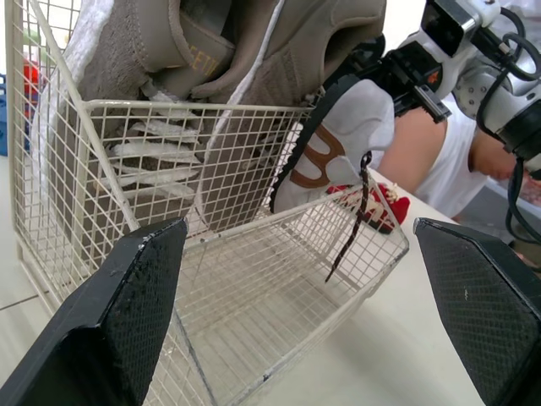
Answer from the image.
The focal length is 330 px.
[request] Which is at less depth: point [513, 43] or point [446, 204]?
[reply] Point [513, 43].
[request] Point [292, 158] to point [513, 43], how far?
[reply] 20.8 cm.
[request] how far away is point [292, 315] from the camera in this shot
[reply] 34.1 cm.
[request] I'm wondering how far point [292, 315] is from point [346, 189].
[reply] 14.1 cm.
[request] Not the pixel distance, the real one: how far is point [446, 204] from point [467, 86]?
[reply] 73.7 cm.
